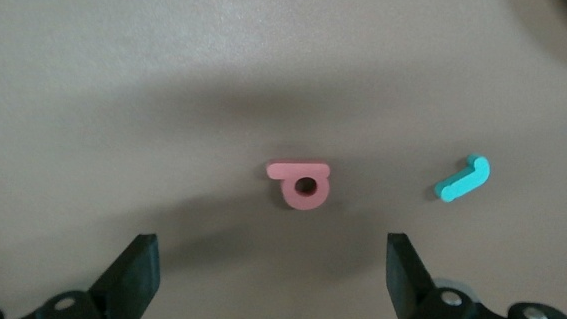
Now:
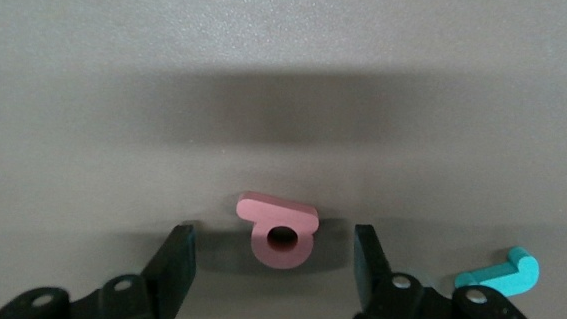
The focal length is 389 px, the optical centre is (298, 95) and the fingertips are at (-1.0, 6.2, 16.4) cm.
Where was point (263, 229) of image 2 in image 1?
[290, 182]
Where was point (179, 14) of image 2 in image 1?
[192, 38]
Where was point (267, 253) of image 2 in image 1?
[297, 199]
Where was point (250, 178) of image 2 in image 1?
[272, 148]
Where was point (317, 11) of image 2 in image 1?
[294, 15]
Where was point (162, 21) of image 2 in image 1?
[180, 46]
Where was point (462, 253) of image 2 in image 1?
[435, 168]
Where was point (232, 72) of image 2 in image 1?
[241, 73]
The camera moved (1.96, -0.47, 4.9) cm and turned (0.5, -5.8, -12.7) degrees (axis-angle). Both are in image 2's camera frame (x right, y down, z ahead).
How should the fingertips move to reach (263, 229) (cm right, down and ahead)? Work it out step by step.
Match in image 1: (290, 182)
Lens distortion: small
With the camera's turn undone = (290, 182) rotated by (-0.5, 5.8, 12.7) degrees = (310, 186)
Disparity in x = 310 - 263 = 47 px
Pixels from centre = 310 - 298 = 12 px
Depth = (focal length * move right - pixels from centre * move ahead) / disparity = (389 * 1.96 - 12 * 4.9) / 47 = (762.44 - 58.8) / 47 = 703.64 / 47 = 15.0 cm
Right of the camera = (x - centre x) * depth / focal length = (263 - 298) * 15.0 / 389 = -1.3 cm
Down from the camera = (y - centre y) * depth / focal length = (229 - 95) * 15.0 / 389 = 5.2 cm
Offset = (right, down, depth) - fingertips = (-1.3, 5.2, 15.0) - (-1.0, 6.2, 16.4) = (-0.3, -1.0, -1.4) cm
Between the fingers? maybe
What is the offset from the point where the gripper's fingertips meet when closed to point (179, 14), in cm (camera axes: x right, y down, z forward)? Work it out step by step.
Match in image 1: (192, 38)
Lens distortion: small
With the camera's turn undone = (192, 38) rotated by (-0.5, 5.8, 12.7) degrees = (247, 25)
Disparity in x = 247 - 179 = 68 px
Pixels from centre = 247 - 298 = -51 px
Depth = (focal length * move right - pixels from centre * move ahead) / disparity = (389 * 1.96 - (-51) * 4.9) / 68 = (762.44 - (-249.9)) / 68 = 1012.34 / 68 = 14.9 cm
Right of the camera = (x - centre x) * depth / focal length = (179 - 298) * 14.9 / 389 = -4.6 cm
Down from the camera = (y - centre y) * depth / focal length = (14 - 95) * 14.9 / 389 = -3.1 cm
Offset = (right, down, depth) - fingertips = (-4.6, -3.1, 14.9) - (-1.0, 6.2, 16.4) = (-3.6, -9.3, -1.5) cm
Between the fingers? no
